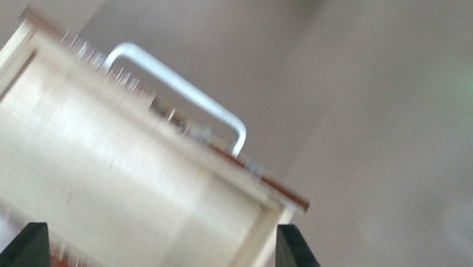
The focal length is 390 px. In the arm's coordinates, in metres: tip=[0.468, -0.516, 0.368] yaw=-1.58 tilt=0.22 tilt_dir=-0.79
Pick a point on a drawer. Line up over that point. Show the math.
Drawer: pixel (114, 175)
Going straight down, the gripper lands at: (142, 173)
Error right in the picture: about -0.029 m
Error up in the picture: about -0.001 m
Picture right, in the arm's axes = (cos(yaw), sin(yaw)) = (cos(-1.58), sin(-1.58)) = (-0.009, -1.000)
Picture up, in the arm's axes = (-sin(yaw), cos(yaw)) = (1.000, -0.009)
Move = error right * picture right + error up * picture up = -0.029 * (-0.009, -1.000) + (-0.001) * (1.000, -0.009) = (-0.001, 0.029) m
Goal = tip + move = (0.468, -0.516) + (-0.001, 0.029) = (0.467, -0.487) m
Length of the move = sqrt((-0.001)^2 + 0.029^2) = 0.029 m
Lined up to begin with (within 0.02 m)? 0.029 >= 0.02, so no
